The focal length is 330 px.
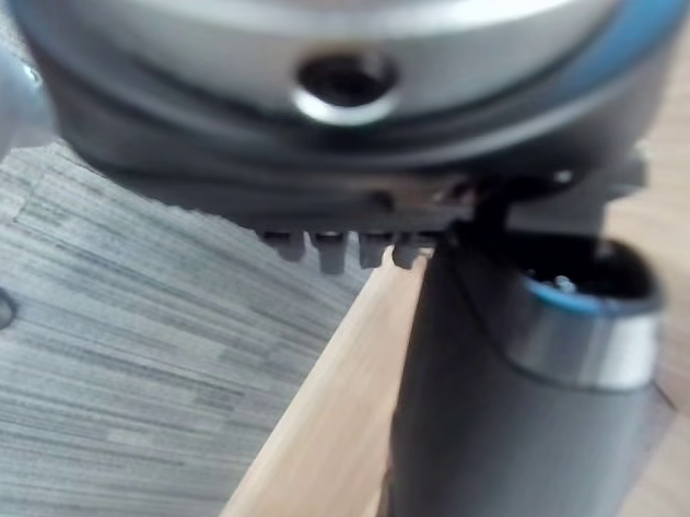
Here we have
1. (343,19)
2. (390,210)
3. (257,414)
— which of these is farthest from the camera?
(257,414)

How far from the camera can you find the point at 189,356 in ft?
2.231

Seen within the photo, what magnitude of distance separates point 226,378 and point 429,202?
774 millimetres

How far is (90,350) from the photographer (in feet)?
1.978

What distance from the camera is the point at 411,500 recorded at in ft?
0.211

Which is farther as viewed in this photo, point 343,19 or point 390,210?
point 390,210

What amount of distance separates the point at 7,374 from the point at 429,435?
0.792 meters

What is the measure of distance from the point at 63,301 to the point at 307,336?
45.6cm

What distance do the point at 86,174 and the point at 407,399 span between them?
0.643 metres

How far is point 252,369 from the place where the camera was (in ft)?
2.453

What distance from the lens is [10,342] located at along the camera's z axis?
550 mm

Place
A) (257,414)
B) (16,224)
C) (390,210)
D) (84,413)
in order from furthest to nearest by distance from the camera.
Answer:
(257,414) > (84,413) > (16,224) > (390,210)

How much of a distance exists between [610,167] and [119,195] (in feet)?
2.158

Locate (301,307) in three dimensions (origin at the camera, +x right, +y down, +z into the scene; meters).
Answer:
(-0.100, 0.117, 0.751)

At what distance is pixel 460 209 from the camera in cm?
6.3

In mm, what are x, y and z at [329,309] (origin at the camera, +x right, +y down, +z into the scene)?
(-36, 128, 785)

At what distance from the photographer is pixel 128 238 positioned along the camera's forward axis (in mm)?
580

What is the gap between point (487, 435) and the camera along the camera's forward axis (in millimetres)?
49

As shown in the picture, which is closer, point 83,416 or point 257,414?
point 83,416

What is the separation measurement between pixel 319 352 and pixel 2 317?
22.72 inches

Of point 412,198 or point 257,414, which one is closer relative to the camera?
point 412,198

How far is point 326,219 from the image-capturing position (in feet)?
0.239

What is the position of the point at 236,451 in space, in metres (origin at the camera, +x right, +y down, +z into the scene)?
(-0.267, 0.481, 0.794)
